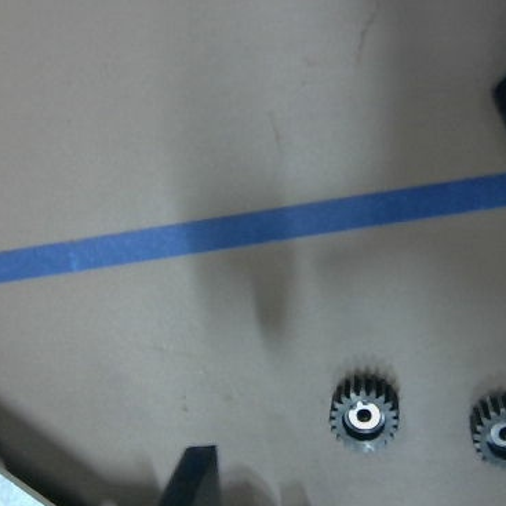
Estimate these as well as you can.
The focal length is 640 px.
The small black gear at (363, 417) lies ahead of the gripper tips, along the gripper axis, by 4 centimetres.
